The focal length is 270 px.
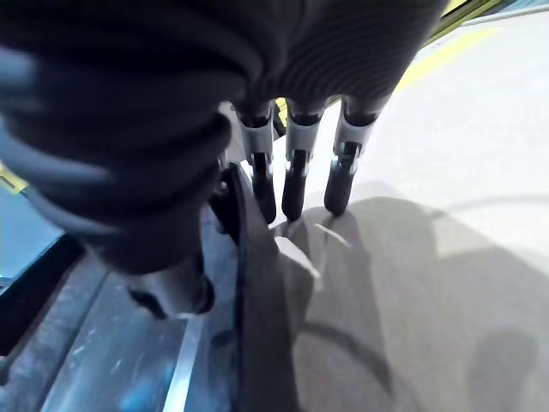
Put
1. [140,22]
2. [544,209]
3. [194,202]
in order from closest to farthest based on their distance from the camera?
[140,22] → [194,202] → [544,209]

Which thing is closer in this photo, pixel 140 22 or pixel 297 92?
pixel 140 22

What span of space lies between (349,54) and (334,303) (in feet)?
0.294

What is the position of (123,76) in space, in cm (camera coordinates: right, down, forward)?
(-2.5, -2.5, 4.8)

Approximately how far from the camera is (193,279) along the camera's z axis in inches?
3.50

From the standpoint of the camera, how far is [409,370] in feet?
0.290

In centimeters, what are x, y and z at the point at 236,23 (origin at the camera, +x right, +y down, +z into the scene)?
(-0.6, -4.1, 5.7)

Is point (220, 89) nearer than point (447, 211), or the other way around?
point (220, 89)

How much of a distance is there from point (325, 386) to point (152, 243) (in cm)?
7.5

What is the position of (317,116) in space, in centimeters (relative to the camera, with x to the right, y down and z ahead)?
(2.2, -4.0, 10.6)

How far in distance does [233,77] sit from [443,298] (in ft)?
0.338

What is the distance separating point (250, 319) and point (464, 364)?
0.068m

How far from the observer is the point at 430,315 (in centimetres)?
9.7

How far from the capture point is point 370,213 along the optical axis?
151 mm

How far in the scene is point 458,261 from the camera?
0.106 m

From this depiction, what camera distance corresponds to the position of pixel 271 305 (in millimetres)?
94

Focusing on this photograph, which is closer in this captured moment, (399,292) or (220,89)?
(220,89)

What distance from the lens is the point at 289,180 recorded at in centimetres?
14.4

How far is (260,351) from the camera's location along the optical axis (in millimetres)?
76

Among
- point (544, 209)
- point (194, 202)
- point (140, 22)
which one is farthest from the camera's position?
point (544, 209)

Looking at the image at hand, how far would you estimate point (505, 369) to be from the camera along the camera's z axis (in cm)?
7.6
